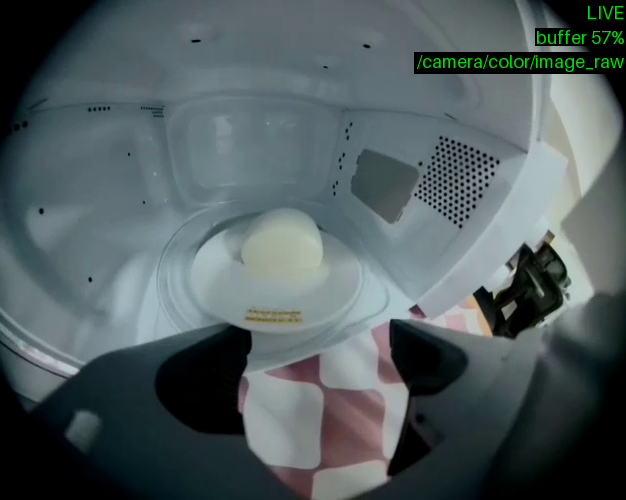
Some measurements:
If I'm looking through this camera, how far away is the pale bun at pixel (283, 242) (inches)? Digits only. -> 5.7
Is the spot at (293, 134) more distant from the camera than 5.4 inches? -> Yes
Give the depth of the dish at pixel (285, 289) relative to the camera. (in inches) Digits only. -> 5.7
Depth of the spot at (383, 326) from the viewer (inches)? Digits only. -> 6.7
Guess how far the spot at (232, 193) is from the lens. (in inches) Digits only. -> 9.6
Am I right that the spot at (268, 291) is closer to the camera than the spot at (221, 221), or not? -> Yes
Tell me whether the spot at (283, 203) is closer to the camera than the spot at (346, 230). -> No
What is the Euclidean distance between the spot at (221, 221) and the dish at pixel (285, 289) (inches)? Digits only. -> 6.1
